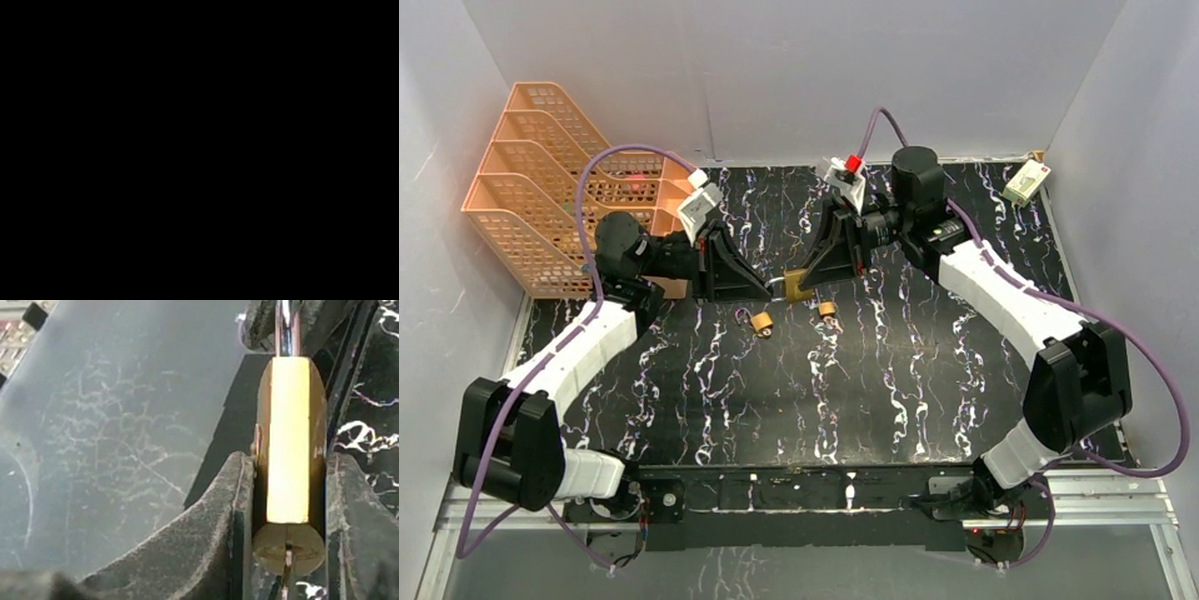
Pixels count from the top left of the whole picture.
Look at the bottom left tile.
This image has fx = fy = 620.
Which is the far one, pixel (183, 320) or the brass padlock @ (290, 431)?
pixel (183, 320)
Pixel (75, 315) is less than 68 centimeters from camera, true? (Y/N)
N
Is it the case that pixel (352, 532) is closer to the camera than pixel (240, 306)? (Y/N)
Y
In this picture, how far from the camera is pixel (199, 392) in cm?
64.5 centimeters
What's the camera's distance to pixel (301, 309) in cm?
16.0 centimeters
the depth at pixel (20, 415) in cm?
81.0 centimeters
